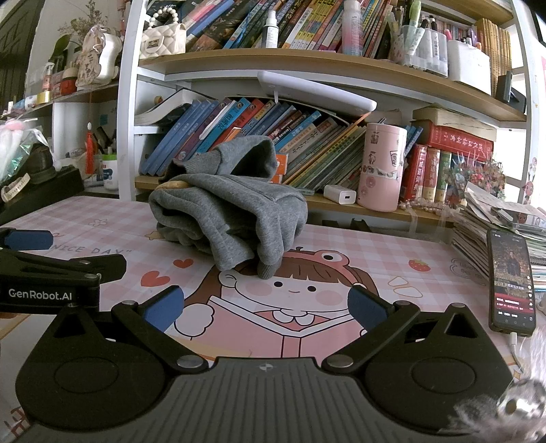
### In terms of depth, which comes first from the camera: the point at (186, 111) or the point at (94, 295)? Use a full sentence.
Of the two, the point at (186, 111) and the point at (94, 295), the one nearest the camera is the point at (94, 295).

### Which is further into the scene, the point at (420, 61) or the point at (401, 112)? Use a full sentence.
Between the point at (420, 61) and the point at (401, 112), the object deeper in the scene is the point at (401, 112).

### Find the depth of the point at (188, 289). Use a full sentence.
The z-distance from the camera to the point at (188, 289) is 25.3 cm.

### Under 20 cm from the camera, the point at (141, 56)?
no

